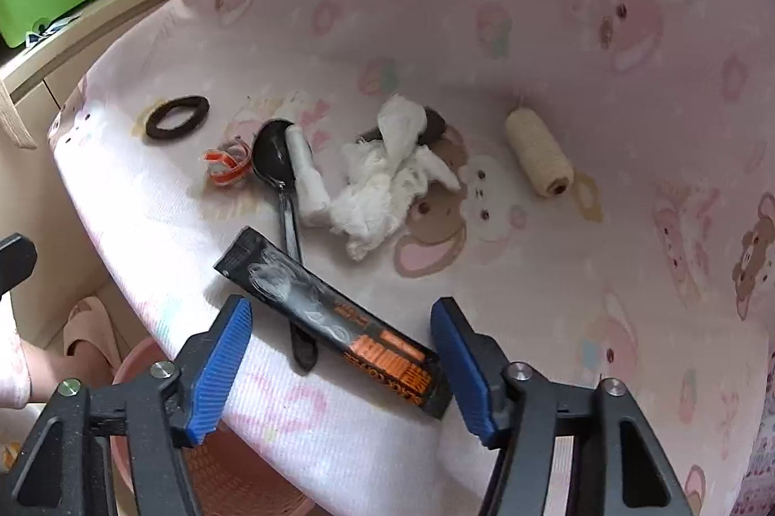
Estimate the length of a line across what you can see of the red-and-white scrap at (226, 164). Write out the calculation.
Actual size ≈ 2.3 cm
Edges: (207, 174), (251, 152)
Apparent size = √((251 − 207)² + (174 − 152)²) = 49 px
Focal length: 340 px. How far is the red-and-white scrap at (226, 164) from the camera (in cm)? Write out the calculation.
Distance = focal length × actual size ÷ apparent size = 340 × 2.3 ÷ 49 = 16.0 cm
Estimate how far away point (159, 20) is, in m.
0.20
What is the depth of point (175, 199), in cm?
15.6
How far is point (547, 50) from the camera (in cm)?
14.4
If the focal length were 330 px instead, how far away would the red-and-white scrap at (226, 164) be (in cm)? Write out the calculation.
Distance = focal length × actual size ÷ apparent size = 330 × 2.3 ÷ 49 = 15.5 cm
